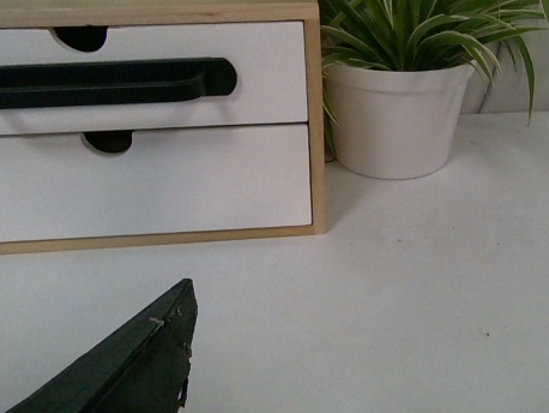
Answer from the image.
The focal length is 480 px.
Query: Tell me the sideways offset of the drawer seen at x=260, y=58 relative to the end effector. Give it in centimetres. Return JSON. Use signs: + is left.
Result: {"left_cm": 7.1}
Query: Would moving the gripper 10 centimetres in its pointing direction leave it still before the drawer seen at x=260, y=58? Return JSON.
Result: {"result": true}
